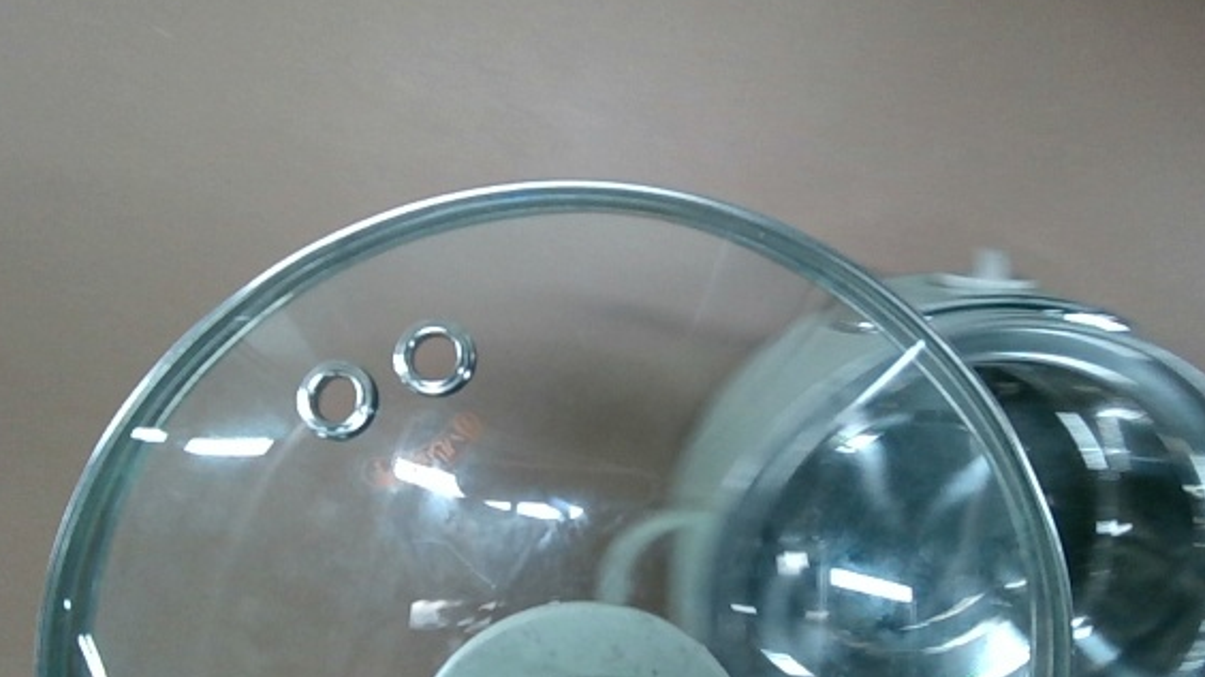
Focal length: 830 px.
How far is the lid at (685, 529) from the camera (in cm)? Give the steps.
Physical span ≈ 23.2 cm
Edge pixels: (58, 538), (1049, 524)
Span in pixels = sqrt((1049 - 58)^2 + (538 - 524)^2) = 991 px
Depth = focal length * physical span / span in pixels = 830 * 23.2 / 991 = 19.4 cm
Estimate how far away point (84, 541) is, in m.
0.185
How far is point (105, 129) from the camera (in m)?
0.408
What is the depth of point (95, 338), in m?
0.434
